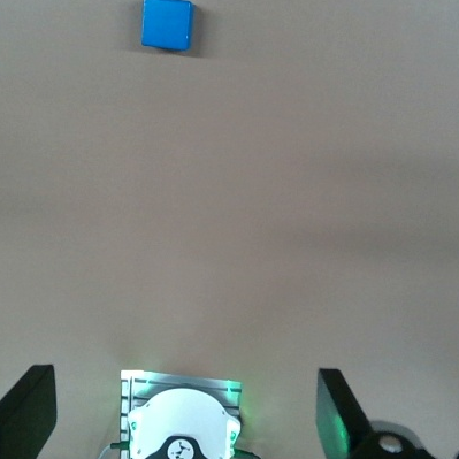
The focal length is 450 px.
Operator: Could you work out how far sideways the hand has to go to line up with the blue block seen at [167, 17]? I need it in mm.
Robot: 42 left
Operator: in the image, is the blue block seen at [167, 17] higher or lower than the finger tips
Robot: higher
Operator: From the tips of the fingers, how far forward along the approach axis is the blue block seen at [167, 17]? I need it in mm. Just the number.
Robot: 337
